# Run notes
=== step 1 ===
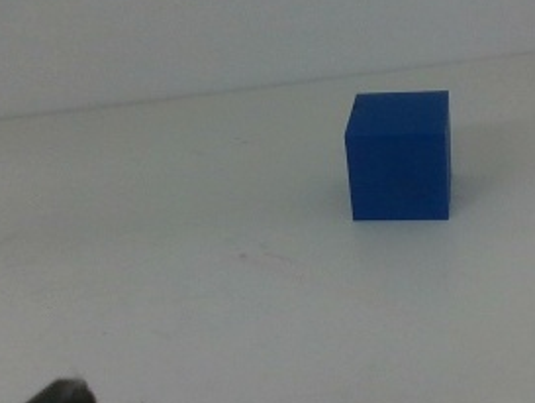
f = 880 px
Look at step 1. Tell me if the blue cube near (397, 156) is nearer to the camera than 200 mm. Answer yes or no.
no
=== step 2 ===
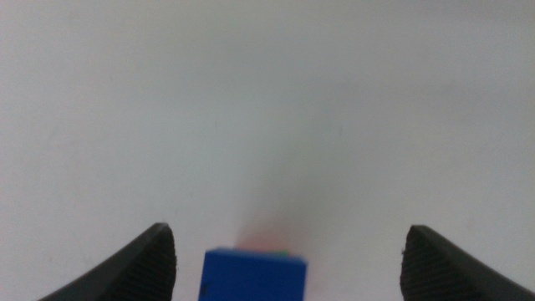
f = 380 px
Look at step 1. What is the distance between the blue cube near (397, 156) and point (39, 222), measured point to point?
208 mm
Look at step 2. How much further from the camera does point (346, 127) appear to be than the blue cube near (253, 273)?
138 mm
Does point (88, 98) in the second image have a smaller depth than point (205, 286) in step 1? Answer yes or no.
yes
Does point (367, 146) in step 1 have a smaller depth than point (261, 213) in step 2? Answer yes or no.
no
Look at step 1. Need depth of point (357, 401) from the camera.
339 mm
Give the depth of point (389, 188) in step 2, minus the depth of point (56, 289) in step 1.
-110 mm
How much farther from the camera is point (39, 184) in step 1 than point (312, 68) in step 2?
193 mm
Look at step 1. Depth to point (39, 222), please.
505 mm
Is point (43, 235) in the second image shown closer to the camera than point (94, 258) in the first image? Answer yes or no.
yes
